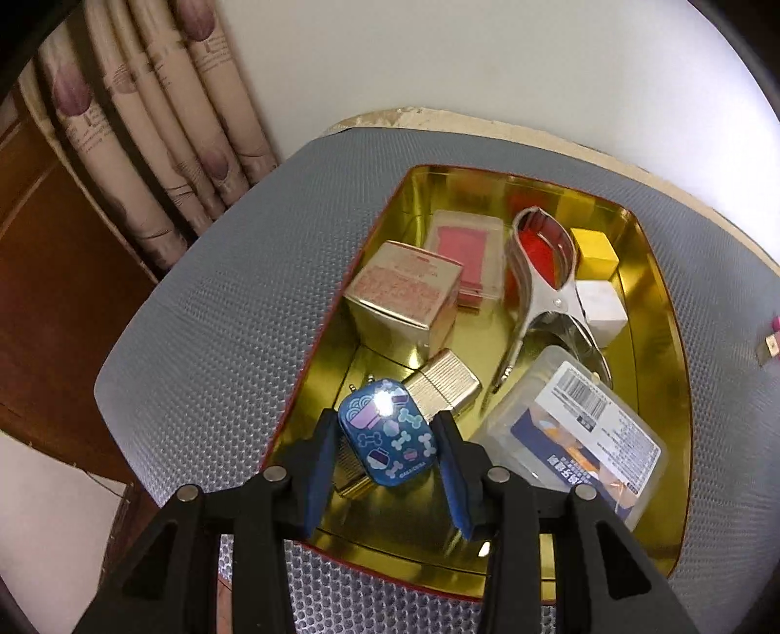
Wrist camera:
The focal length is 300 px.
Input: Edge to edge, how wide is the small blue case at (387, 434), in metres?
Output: About 0.029 metres.
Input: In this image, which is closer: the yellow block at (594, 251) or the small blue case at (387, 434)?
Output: The small blue case.
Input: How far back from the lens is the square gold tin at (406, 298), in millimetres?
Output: About 142 millimetres.
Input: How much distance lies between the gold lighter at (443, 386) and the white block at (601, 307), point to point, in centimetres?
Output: About 10.4 centimetres.
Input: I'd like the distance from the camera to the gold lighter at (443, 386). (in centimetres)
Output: About 13.9 centimetres.
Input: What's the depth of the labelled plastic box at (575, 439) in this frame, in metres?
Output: About 0.099 metres.
